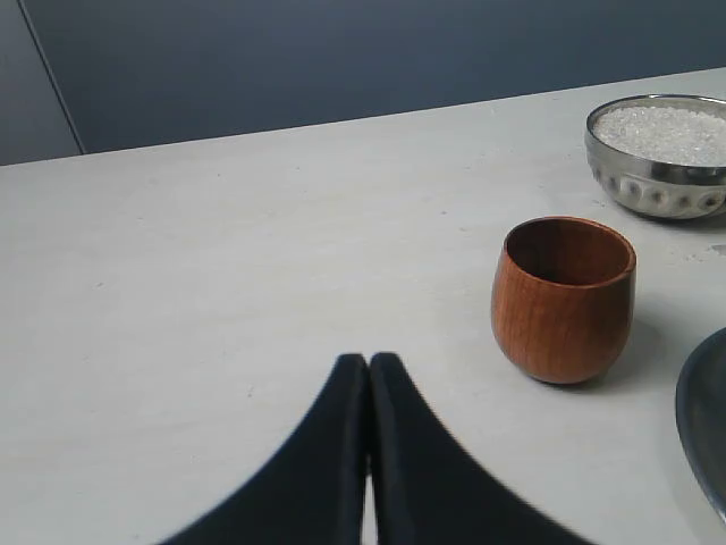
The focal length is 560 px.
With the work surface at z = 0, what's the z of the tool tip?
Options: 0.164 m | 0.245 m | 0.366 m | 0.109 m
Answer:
0.164 m
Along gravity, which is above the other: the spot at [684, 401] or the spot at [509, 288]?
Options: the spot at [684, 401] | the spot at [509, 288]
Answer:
the spot at [509, 288]
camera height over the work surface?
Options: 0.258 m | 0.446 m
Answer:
0.258 m
